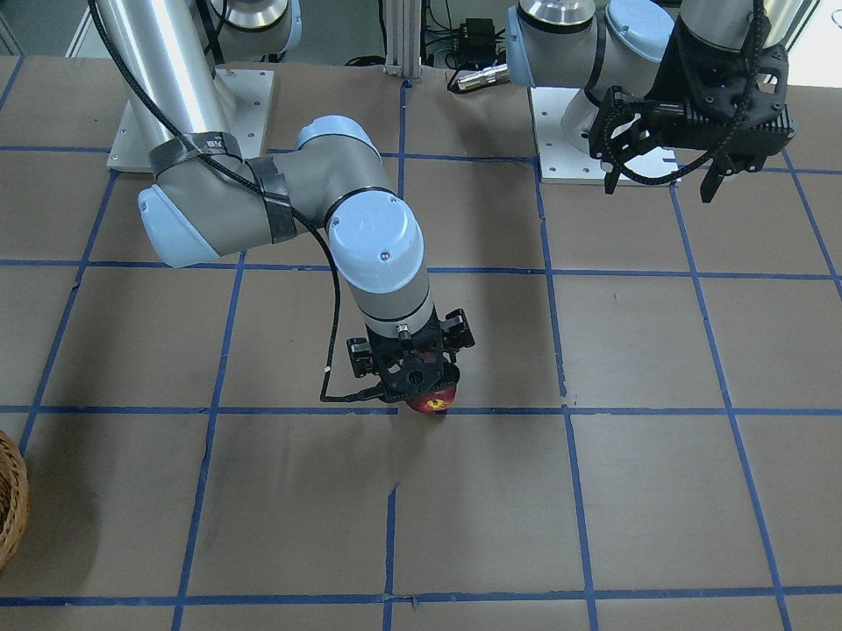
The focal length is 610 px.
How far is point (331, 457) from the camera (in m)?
0.817
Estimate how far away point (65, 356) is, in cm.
87.0
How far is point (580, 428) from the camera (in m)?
0.855
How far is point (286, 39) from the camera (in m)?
0.979
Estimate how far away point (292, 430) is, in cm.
83.3
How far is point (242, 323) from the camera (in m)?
0.911
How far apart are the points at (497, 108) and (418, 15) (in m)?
0.216
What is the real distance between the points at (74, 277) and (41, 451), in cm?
27.8
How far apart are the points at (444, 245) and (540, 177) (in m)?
0.231
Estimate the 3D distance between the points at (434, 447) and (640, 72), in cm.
66.0
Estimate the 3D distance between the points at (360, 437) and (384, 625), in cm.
23.3
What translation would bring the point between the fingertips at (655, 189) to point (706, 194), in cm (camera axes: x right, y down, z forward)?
4.3, 0.8, -1.5
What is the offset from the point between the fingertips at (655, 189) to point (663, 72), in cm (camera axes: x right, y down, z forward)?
-3.3, -6.7, -11.3
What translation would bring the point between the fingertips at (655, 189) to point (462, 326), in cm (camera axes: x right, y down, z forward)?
-18.2, 13.3, 11.4
